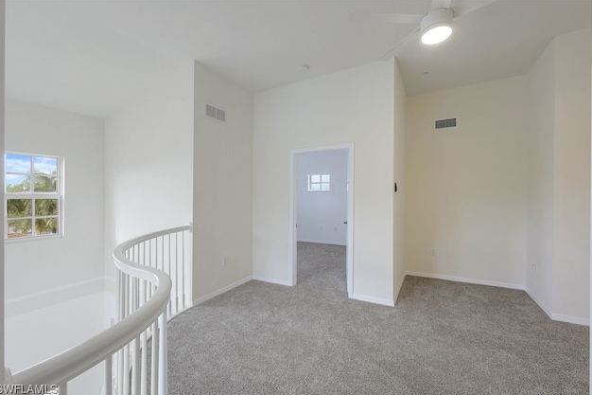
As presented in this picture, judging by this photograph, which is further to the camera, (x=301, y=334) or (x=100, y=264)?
(x=100, y=264)

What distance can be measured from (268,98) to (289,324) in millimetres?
3323

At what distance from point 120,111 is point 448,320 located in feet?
19.1

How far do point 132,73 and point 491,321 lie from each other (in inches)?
218

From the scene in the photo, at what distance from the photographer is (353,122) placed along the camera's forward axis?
329 cm

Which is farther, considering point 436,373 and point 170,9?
point 170,9

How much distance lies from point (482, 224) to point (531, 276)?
858 mm

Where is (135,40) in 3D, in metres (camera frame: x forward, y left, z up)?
(2.79, 1.87, 1.83)

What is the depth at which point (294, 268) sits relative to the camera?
3.68 m

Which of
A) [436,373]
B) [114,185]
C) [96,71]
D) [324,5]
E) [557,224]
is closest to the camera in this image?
[436,373]

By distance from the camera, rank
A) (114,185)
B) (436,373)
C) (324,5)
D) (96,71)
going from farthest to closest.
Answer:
(114,185) > (96,71) > (324,5) > (436,373)

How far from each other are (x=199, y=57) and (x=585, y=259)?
497cm

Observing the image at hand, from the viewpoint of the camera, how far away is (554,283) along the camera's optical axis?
105 inches

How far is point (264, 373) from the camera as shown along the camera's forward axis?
186 centimetres

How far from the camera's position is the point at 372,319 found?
105 inches

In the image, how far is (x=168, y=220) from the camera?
10.9 feet

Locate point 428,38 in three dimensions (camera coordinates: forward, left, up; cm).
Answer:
(180, -99, 119)

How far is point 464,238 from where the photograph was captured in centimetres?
386

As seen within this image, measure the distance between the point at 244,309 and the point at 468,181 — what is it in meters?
3.88

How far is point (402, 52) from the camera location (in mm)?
2923

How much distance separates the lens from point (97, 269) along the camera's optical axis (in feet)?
14.7

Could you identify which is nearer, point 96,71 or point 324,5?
point 324,5

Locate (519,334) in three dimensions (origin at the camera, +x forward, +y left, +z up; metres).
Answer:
(2.37, -2.22, -1.36)
